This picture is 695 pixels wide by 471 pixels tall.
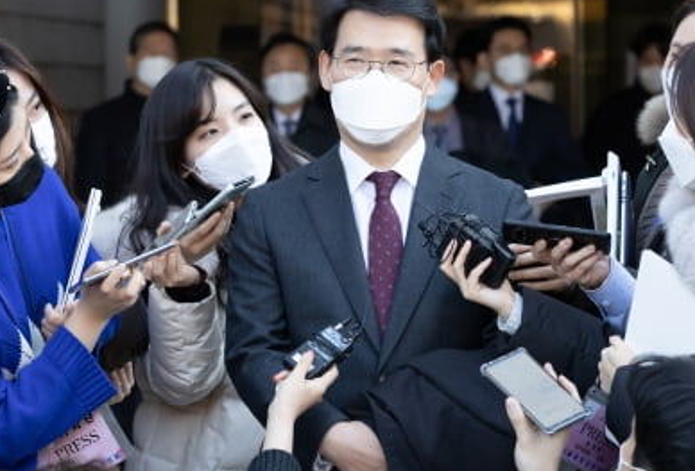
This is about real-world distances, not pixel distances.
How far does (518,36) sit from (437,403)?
6225mm

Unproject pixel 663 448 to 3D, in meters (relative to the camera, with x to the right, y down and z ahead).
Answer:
(0.51, 0.34, 2.60)

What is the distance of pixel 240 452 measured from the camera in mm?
4031

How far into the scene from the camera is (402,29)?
144 inches

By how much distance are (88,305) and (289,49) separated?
18.0 ft

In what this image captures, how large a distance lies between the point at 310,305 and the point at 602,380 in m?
0.73

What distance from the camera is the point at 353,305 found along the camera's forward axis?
3508mm

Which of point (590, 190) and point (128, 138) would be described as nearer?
point (590, 190)

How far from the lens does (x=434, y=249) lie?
3.41 meters

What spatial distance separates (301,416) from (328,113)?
4.35 m

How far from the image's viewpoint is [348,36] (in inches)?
145

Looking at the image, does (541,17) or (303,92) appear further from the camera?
(541,17)

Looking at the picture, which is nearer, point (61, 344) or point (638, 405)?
point (638, 405)

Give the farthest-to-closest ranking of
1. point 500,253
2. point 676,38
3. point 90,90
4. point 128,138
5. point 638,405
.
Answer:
point 90,90, point 128,138, point 676,38, point 500,253, point 638,405

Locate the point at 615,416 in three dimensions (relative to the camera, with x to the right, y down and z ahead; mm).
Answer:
(469, 317, 2841)

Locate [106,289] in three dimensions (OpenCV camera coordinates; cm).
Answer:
(-49, 11, 332)

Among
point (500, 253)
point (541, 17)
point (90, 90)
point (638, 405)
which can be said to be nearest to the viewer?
point (638, 405)

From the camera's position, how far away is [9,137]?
339cm

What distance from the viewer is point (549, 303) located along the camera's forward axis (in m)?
3.41

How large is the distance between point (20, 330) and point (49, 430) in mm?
251

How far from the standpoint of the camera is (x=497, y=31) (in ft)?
30.8

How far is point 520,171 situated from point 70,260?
4.81 m

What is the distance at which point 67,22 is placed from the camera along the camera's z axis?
967cm
